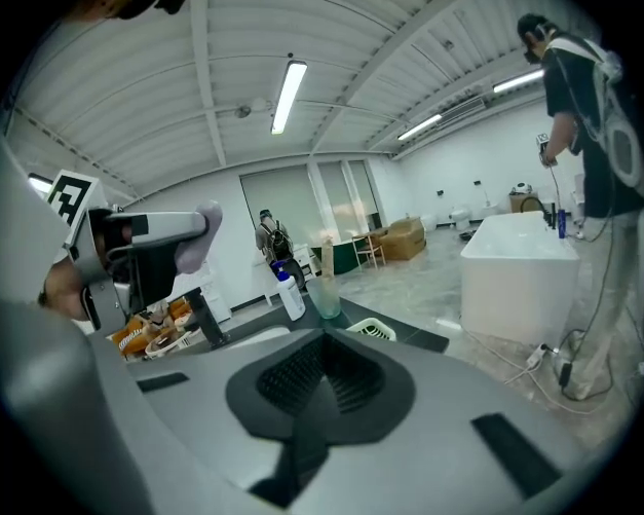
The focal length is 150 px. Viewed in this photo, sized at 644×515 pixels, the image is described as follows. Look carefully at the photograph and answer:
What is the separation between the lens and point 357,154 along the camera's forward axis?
137.95 inches

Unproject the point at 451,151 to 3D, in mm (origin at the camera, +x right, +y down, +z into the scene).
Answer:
(3140, -2562, 2605)

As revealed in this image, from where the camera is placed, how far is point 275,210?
9.553ft

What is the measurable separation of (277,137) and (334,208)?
72.59 inches

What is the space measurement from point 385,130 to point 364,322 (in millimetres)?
4012

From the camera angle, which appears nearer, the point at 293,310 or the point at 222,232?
the point at 293,310

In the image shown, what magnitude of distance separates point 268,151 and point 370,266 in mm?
2870

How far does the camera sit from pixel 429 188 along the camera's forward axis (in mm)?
3514

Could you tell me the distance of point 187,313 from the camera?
1915 millimetres

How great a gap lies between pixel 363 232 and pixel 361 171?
167.4 cm

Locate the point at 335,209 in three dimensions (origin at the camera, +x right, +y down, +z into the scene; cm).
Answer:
(29.9, -109.2, 339.4)

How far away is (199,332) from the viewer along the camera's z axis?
173.8 cm

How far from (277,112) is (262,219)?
55.27 inches

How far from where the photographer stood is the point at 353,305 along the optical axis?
390 millimetres

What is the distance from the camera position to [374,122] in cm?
241.8

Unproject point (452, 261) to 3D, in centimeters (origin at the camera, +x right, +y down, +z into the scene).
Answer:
(179.4, 7.1, 175.2)

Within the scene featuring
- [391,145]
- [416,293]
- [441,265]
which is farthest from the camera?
[391,145]

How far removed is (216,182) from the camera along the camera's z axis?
2357 mm

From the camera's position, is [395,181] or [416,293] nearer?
[416,293]

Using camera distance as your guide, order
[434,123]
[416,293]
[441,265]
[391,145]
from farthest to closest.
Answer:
[391,145] > [434,123] > [441,265] > [416,293]

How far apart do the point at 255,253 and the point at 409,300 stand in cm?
250.8

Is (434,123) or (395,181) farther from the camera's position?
(395,181)

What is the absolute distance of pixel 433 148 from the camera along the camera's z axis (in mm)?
2937
